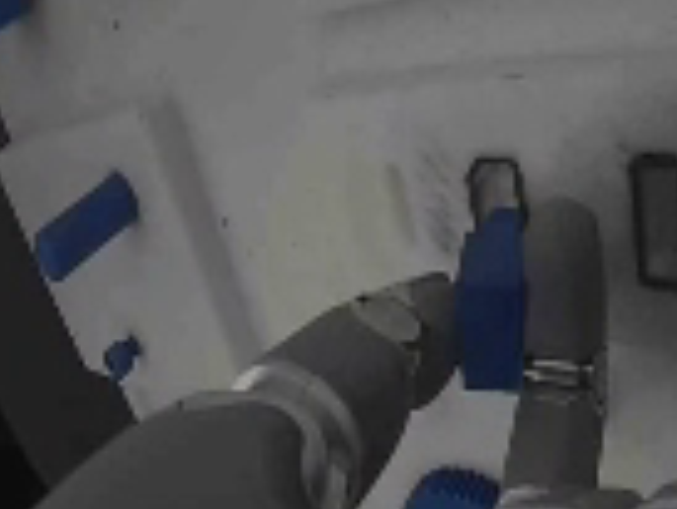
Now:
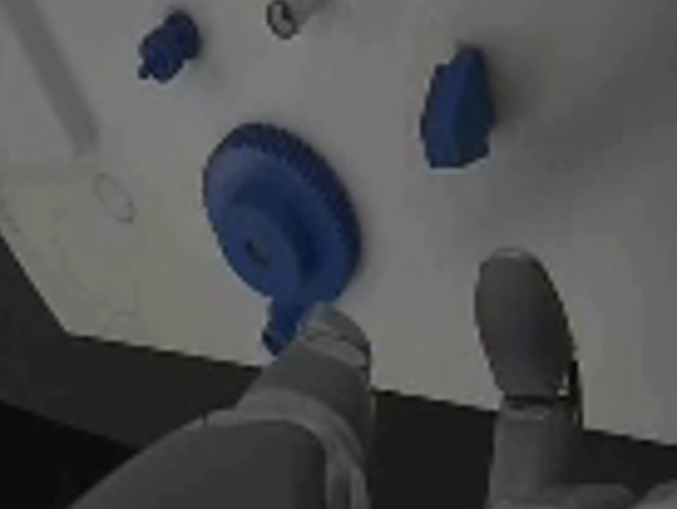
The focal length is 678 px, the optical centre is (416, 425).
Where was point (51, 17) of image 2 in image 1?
[251, 287]
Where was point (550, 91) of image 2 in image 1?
out of view
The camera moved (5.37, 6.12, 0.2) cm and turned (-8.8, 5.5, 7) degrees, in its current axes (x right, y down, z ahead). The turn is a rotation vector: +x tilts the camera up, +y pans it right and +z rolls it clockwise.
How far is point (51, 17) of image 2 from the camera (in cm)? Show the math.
Match in image 1: (251, 287)
Lens distortion: too large to triangulate
Estimated depth ≈ 22.6 cm
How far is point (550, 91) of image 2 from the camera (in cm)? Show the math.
Match in image 1: out of view, so can't triangulate
Estimated depth ≈ 16.5 cm
